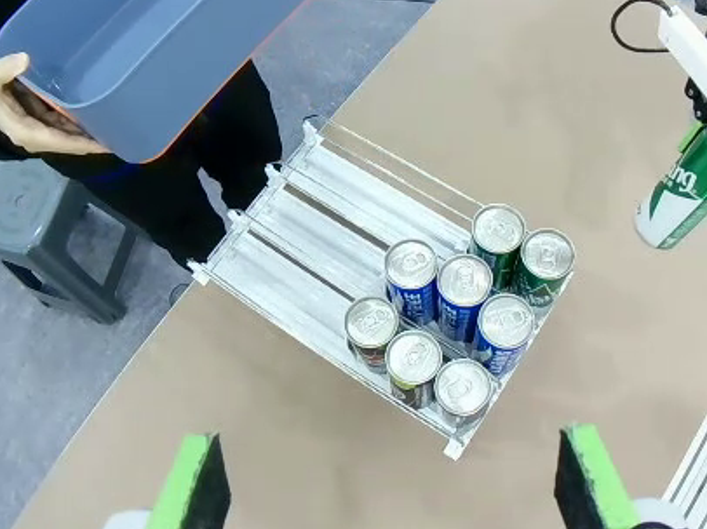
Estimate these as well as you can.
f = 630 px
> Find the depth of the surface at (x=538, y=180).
~748 millimeters
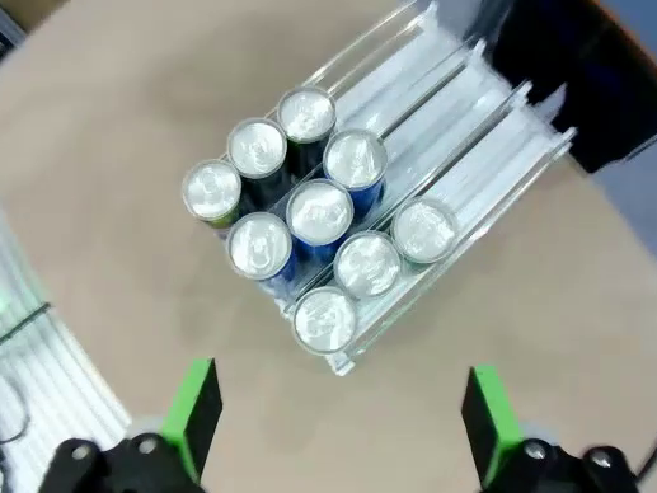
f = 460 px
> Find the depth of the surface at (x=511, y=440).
~96 millimeters
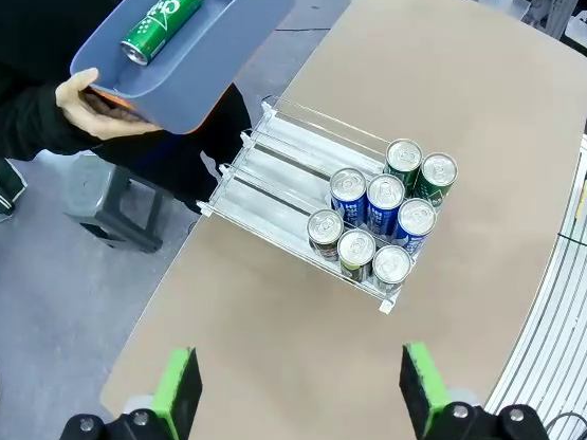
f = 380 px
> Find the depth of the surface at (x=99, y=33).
~418 millimeters
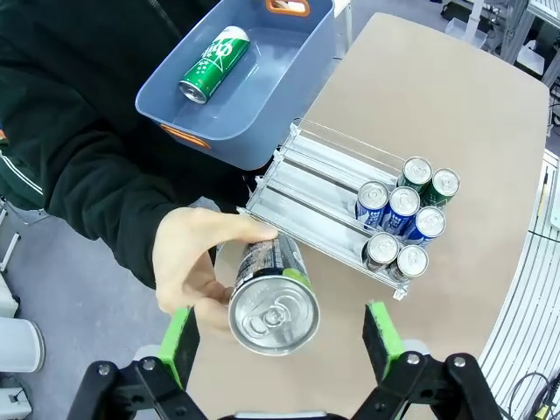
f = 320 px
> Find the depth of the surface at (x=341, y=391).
~536 millimeters
